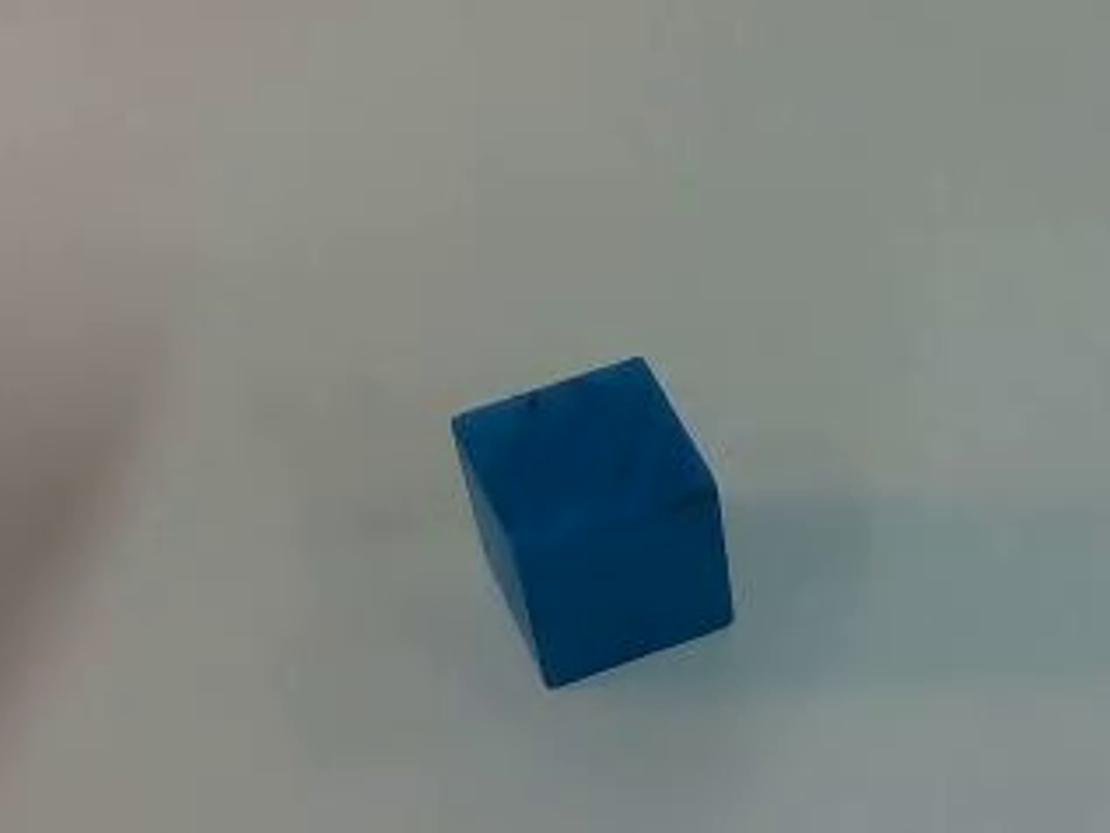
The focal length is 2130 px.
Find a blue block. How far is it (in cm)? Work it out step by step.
Pixel: (593, 519)
Edge pixels: (556, 384), (647, 656)
Size in pixels = √((647 - 556)² + (656 - 384)²) = 287 px
Real size ≈ 6.8 cm
Depth = focal length × real size / size in pixels = 2130 × 6.8 / 287 = 50.5 cm
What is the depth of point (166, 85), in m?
0.68
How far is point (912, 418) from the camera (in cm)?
56.4
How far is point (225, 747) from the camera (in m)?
0.50
